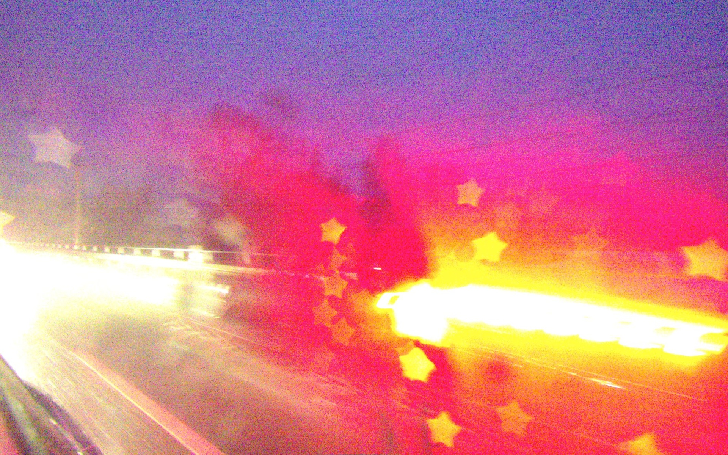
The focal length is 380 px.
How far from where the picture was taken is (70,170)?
29546 mm

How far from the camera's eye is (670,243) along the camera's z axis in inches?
72.8

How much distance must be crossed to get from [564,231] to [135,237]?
76785 millimetres

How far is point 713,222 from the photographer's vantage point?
5.70 feet

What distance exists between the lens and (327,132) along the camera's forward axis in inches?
90.4

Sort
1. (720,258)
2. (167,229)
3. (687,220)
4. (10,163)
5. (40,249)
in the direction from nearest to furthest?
(720,258), (687,220), (10,163), (40,249), (167,229)

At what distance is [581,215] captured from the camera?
217cm

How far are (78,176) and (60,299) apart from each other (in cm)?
2572

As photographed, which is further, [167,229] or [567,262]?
[167,229]

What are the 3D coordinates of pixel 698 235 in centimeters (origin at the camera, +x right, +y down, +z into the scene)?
(162, 4, 180)

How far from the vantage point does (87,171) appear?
99.3 feet

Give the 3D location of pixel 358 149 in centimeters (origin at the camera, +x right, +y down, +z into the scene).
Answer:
(0, -44, 225)

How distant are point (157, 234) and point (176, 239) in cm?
347

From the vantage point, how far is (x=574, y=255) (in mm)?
2042

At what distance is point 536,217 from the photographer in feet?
7.42

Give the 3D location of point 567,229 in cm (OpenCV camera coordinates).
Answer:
(119, 2, 216)

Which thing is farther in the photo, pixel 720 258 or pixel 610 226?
pixel 610 226

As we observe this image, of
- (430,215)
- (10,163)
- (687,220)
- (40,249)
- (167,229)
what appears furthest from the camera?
(167,229)

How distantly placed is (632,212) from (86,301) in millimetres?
10435

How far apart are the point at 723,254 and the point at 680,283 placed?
0.71 ft

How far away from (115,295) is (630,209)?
11.3m

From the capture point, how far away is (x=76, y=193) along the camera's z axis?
29.4 m
